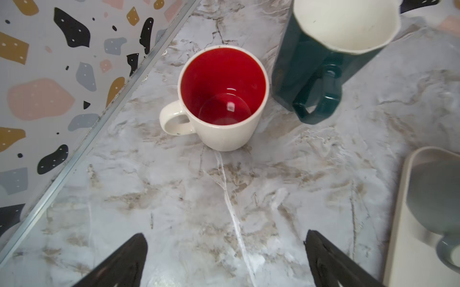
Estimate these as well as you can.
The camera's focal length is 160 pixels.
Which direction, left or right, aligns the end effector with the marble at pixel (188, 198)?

Left

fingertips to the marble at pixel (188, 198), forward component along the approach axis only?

~92 mm

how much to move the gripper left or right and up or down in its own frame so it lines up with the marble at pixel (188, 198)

48 mm left / 54 mm down

